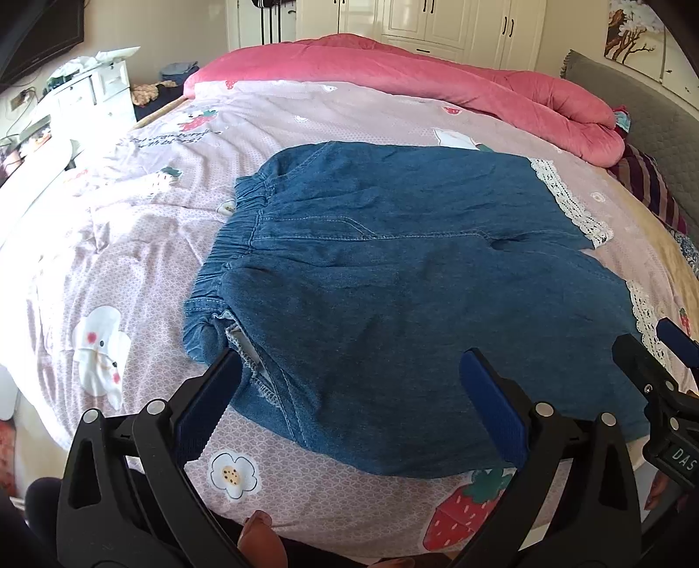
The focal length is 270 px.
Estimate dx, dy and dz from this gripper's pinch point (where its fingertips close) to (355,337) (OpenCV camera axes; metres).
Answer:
(0.004, -0.001, 0.027)

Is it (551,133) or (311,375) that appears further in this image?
(551,133)

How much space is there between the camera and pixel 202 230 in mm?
230

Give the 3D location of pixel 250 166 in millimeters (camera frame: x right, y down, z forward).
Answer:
(-124, -143, 305)

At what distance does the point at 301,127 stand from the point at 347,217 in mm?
263

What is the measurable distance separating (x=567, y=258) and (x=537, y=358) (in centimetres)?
13.3

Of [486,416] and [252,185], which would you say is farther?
[252,185]

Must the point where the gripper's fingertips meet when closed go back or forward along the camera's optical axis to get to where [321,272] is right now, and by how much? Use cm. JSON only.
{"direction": "forward", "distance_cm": 6.2}

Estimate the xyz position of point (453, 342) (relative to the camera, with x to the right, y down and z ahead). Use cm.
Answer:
(6.8, 4.1, 16.3)

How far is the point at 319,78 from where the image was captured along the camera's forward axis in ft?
1.827

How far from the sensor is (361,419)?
0.123 metres

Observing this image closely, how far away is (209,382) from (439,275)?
0.171 metres

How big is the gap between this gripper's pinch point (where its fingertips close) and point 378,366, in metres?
0.029

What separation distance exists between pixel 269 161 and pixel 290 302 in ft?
0.602

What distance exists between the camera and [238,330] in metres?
0.143

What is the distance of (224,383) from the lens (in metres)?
0.089

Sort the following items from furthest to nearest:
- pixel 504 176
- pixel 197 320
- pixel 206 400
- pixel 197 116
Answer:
pixel 197 116, pixel 504 176, pixel 197 320, pixel 206 400

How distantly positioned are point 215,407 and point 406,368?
108 millimetres

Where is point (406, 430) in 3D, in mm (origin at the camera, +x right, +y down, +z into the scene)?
(30, 79, 123)

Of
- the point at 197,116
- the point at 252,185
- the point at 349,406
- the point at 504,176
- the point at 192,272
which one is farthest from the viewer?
the point at 197,116

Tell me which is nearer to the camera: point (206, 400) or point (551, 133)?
point (206, 400)

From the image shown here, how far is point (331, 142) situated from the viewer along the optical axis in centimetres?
29.2

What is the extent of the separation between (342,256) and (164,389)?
0.163 meters

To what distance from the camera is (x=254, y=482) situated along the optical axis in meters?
0.116

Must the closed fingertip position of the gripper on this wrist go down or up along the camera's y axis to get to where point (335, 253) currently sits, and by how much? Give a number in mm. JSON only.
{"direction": "up", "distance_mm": 55}

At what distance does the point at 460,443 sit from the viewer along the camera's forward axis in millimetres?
119

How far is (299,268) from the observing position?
0.193 meters
